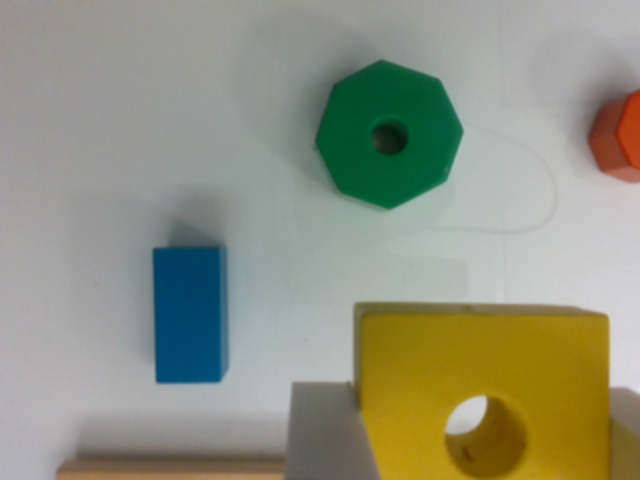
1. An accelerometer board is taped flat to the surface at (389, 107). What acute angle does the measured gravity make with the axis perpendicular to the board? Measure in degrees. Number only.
1
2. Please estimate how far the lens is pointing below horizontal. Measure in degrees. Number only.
88
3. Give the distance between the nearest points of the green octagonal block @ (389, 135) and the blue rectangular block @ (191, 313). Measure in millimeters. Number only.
57
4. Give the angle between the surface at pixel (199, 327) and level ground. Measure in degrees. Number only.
2
